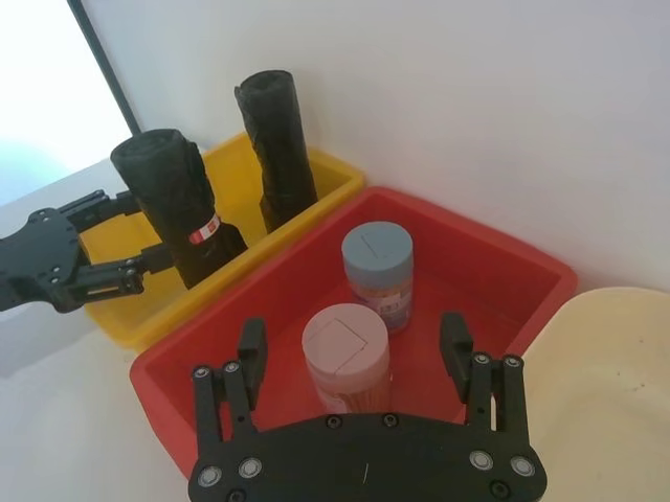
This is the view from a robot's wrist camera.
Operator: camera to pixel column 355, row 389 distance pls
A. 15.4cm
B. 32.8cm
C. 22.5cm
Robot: C
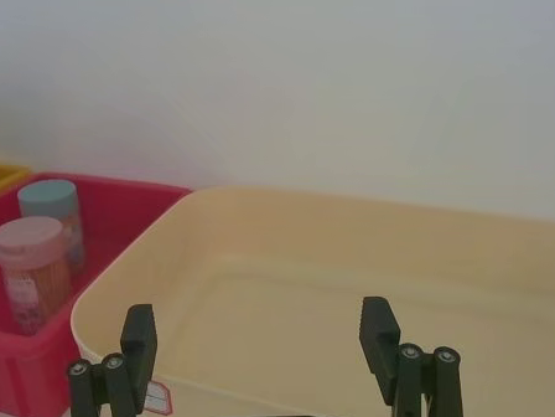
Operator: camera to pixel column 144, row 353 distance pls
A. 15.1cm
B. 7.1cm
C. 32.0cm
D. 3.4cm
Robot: A
